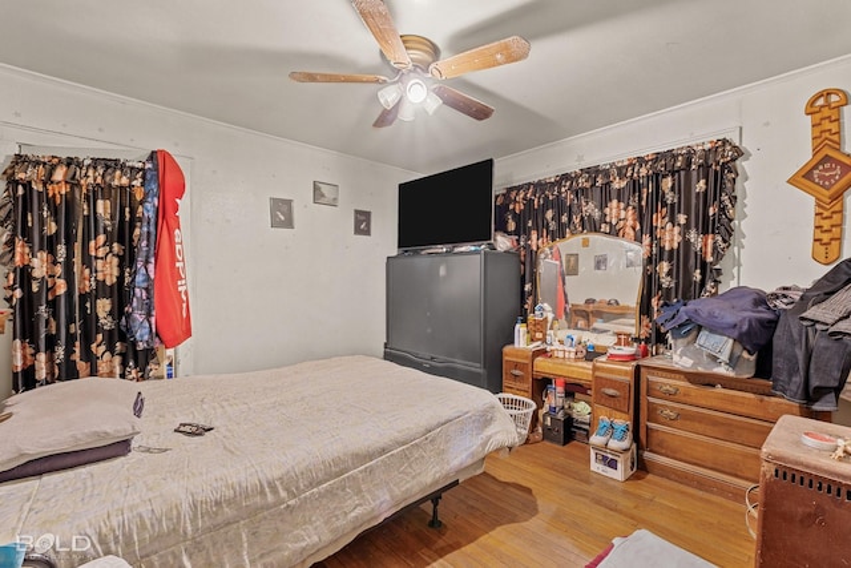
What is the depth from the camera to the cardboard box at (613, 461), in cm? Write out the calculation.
Edge pixels: (589, 463), (637, 463)
True size across the line of sight ≈ 31.1 cm
Apparent size = 637 - 589 = 48 px
Focal length ≈ 380 px
Depth = focal length · true size / apparent size = 380 · 31.1 / 48 = 246.2 cm
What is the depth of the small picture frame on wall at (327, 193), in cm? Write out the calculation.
Edge pixels: (312, 193), (339, 193)
True size across the line of sight ≈ 25.9 cm
Apparent size = 339 - 312 = 27 px
Depth = focal length · true size / apparent size = 380 · 25.9 / 27 = 364.5 cm
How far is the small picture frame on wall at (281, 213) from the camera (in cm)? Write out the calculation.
Edge pixels: (281, 198), (281, 228)
True size across the line of sight ≈ 27.6 cm
Apparent size = 228 - 198 = 30 px
Depth = focal length · true size / apparent size = 380 · 27.6 / 30 = 349.6 cm
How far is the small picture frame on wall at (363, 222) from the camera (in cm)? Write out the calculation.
Edge pixels: (362, 209), (362, 235)
True size across the line of sight ≈ 27.8 cm
Apparent size = 235 - 209 = 26 px
Depth = focal length · true size / apparent size = 380 · 27.8 / 26 = 406.3 cm
